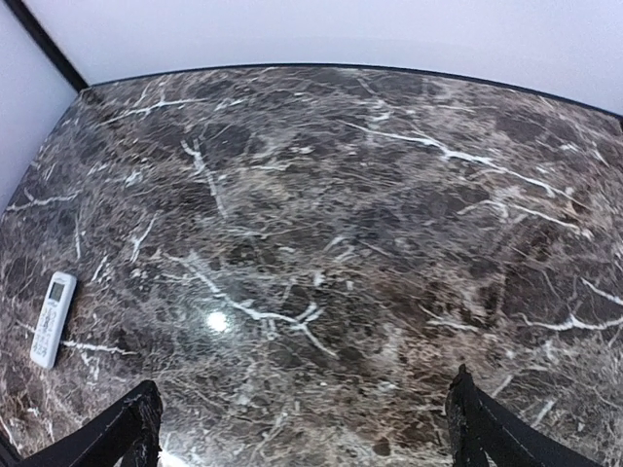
Prompt: Please report the distance between the lens and the white remote control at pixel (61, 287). Measure in centimetres. Round it.
Response: Roughly 36 centimeters

Prompt: Before grasping the white remote control, should you move the gripper right? Reply YES or NO.
Response: NO

